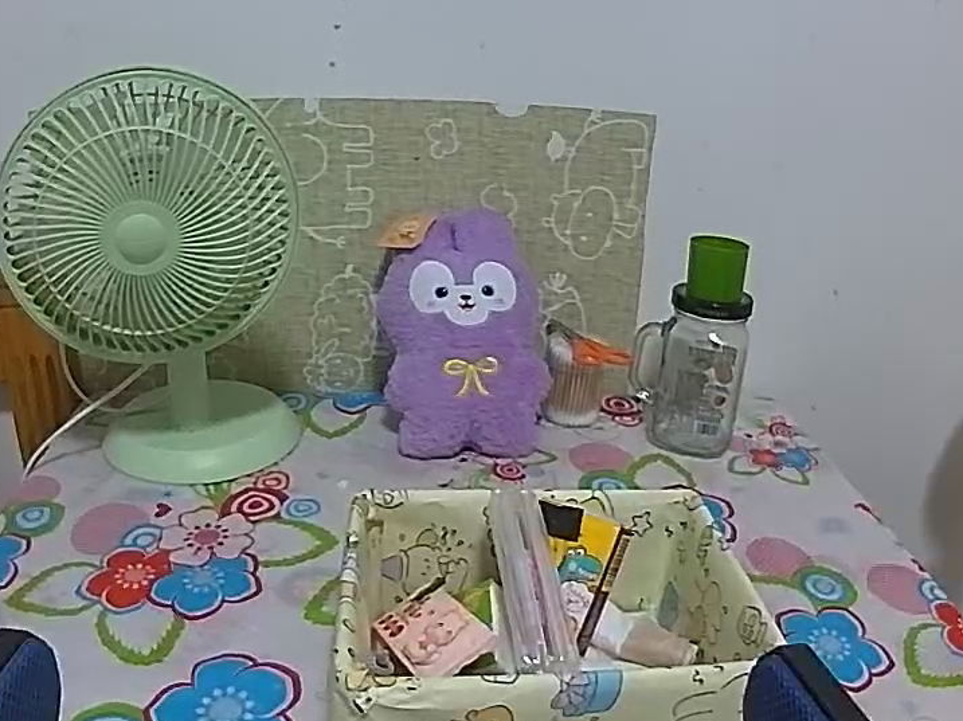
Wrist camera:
Input: check: width of the purple plush toy at pixel (458, 302) < 7 centimeters?
Output: no
Input: So how far is the purple plush toy at pixel (458, 302) from the green lid at pixel (712, 259) in cm? A rough figure will do. Leave out the unit.
Output: 22
Input: What's the distance to the purple plush toy at pixel (458, 302) from the camera position in cm? A rough figure will do. Leave out the unit.
Output: 69
